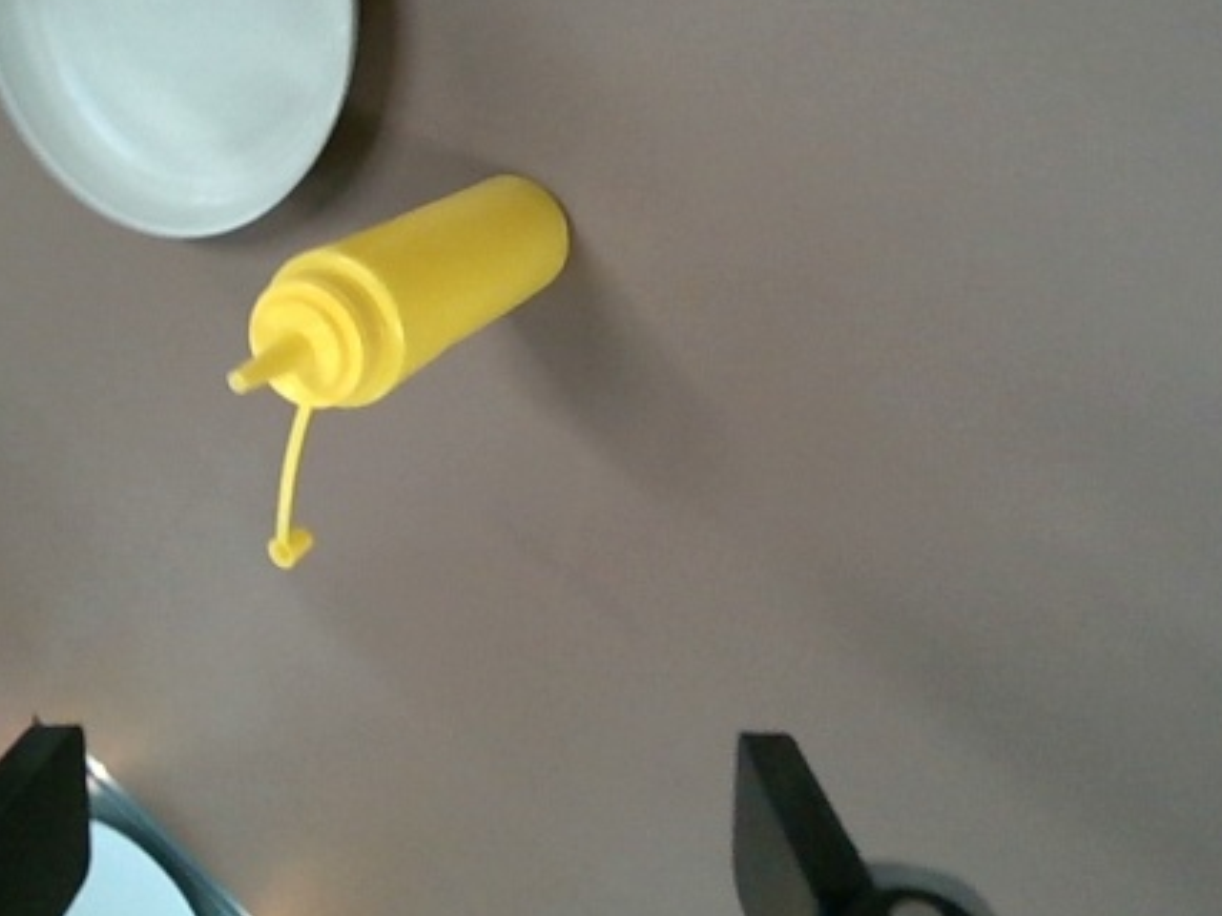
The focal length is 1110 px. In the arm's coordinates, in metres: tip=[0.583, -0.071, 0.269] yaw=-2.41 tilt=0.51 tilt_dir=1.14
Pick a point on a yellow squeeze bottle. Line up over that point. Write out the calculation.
Yellow squeeze bottle: at (362, 307)
Going straight down, the gripper lands at: (801, 310)
Gap right in the picture ≈ -0.103 m
Gap up in the picture ≈ 0.020 m
Picture right, in the arm's axes = (cos(yaw), sin(yaw)) = (cos(-2.41), sin(-2.41)) = (-0.744, -0.668)
Picture up, in the arm's axes = (-sin(yaw), cos(yaw)) = (0.668, -0.744)
Move = gap right × picture right + gap up × picture up = -0.103 × (-0.744, -0.668) + 0.020 × (0.668, -0.744) = (0.090, 0.054) m
Goal = tip + move = (0.583, -0.071) + (0.090, 0.054) = (0.673, -0.017) m
Distance to move = √(0.090² + 0.054²) = 0.105 m
Lined up already (within 0.02 m)? 0.105 ≥ 0.02, so no
